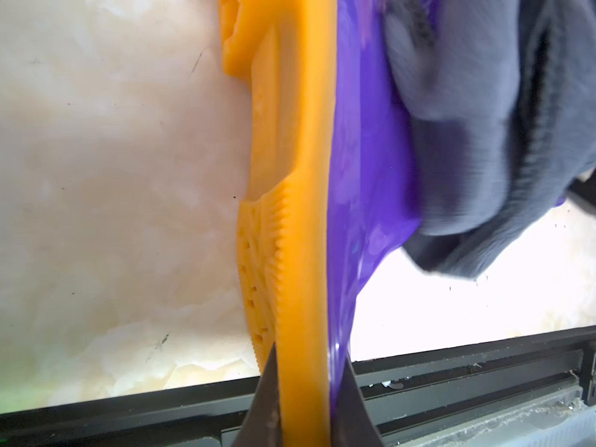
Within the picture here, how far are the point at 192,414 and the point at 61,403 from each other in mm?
57

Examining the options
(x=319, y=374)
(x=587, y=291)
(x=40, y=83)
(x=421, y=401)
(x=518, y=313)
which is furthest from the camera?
(x=587, y=291)

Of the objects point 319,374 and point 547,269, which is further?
point 547,269

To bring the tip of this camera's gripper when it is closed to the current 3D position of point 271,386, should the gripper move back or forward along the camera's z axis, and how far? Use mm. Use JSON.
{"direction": "back", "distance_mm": 25}

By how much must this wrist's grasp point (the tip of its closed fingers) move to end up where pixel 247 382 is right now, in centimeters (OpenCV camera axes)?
(-3.0, 3.7, 4.8)

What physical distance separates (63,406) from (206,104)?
5.75 inches

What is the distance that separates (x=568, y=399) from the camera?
27.5 cm

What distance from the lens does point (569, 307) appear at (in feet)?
0.87

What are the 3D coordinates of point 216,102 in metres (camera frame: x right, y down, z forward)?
(-0.041, -0.058, 0.126)

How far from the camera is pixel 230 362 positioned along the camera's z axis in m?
0.14

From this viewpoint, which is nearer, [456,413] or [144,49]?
[144,49]

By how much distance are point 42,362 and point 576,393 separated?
0.47 m

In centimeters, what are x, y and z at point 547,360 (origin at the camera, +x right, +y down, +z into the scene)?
(25.4, 13.1, 25.4)

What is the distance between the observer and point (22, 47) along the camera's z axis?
9.9 cm

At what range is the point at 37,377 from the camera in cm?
11.2

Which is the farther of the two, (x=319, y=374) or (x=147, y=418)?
(x=147, y=418)

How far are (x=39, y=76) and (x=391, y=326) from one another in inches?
8.97

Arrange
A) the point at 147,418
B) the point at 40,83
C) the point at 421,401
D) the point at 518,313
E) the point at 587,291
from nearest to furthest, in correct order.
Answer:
1. the point at 40,83
2. the point at 147,418
3. the point at 421,401
4. the point at 518,313
5. the point at 587,291

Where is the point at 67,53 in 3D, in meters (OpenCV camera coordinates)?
(-0.097, -0.067, 0.104)

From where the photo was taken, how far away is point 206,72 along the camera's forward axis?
0.12 meters

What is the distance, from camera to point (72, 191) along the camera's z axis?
0.11m

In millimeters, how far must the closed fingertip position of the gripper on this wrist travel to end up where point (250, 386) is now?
68

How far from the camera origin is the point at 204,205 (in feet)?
0.42

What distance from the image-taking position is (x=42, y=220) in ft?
0.35

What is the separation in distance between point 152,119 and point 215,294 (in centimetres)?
8.7

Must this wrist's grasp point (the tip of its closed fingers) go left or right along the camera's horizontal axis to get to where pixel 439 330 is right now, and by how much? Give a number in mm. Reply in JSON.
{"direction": "right", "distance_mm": 111}

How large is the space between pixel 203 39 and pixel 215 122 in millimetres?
37
